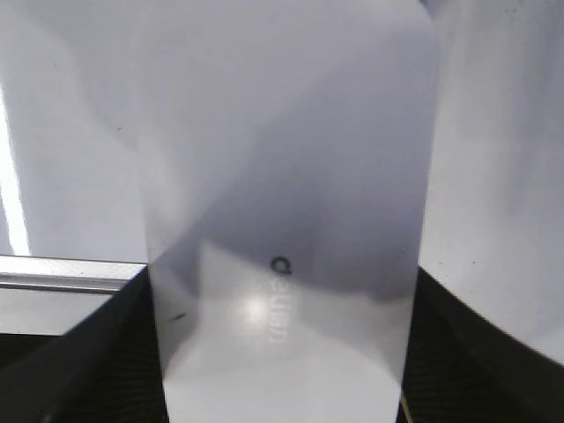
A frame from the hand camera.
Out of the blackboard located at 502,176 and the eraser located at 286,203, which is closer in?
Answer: the eraser
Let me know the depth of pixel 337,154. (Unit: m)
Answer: 0.087 m
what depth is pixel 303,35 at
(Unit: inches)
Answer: 3.2 in
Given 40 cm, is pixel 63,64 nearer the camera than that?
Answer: yep
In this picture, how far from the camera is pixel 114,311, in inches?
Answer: 3.5 in
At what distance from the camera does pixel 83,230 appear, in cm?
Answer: 22.5 cm
